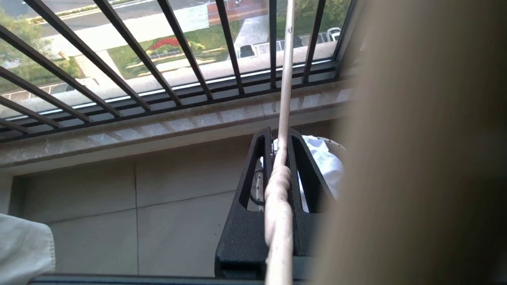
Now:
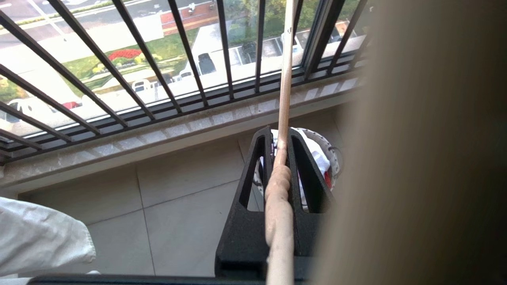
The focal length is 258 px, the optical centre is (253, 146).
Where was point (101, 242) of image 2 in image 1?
[86, 240]
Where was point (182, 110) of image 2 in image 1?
[182, 102]
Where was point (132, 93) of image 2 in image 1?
[118, 81]
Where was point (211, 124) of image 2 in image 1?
[218, 121]
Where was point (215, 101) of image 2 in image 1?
[221, 95]
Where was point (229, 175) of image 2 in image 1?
[235, 182]
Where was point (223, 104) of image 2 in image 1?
[231, 99]
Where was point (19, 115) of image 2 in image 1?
out of view
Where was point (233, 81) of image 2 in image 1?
[243, 73]
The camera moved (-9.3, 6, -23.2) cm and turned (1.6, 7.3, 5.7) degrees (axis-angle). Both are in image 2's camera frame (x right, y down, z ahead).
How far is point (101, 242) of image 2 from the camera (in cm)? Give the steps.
Match in image 1: (86, 240)
Lens distortion: small
With the camera's turn undone = (86, 240) rotated by (-1.6, -7.3, -5.7) degrees = (45, 278)
Disparity in x = 45 - 101 = -56 px
Pixels from centre = 45 - 253 = -208 px
Depth = (focal length * move right - pixels from centre * move ahead) / disparity = (258 * (-9.3) - (-208) * (-23.2)) / (-56) = (-2399.4 - 4825.6) / (-56) = -7225 / (-56) = 129.0 cm
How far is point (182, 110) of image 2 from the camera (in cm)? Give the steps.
Match in image 1: (182, 102)
Lens distortion: small
With the camera's turn undone = (182, 102) rotated by (-1.6, -7.3, -5.7) degrees = (142, 117)
Disparity in x = 142 - 182 = -40 px
Pixels from centre = 142 - 253 = -111 px
Depth = (focal length * move right - pixels from centre * move ahead) / disparity = (258 * (-9.3) - (-111) * (-23.2)) / (-40) = (-2399.4 - 2575.2) / (-40) = -4974.6 / (-40) = 124.4 cm
